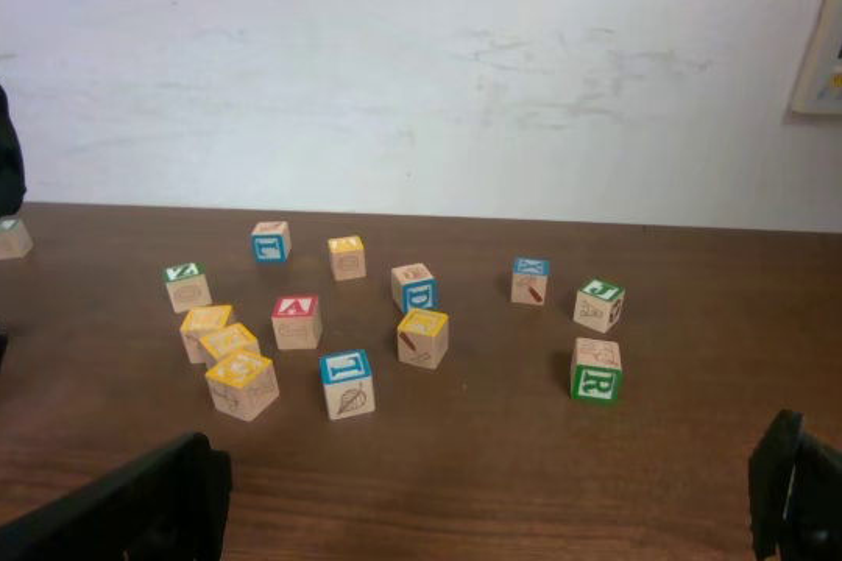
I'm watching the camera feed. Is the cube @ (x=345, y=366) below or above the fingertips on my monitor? The cube @ (x=345, y=366) appears above the fingertips in the camera image.
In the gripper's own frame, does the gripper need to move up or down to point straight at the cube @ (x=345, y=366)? It's down in the gripper's frame.
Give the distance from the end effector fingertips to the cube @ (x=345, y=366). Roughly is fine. My estimate: 25 centimetres.
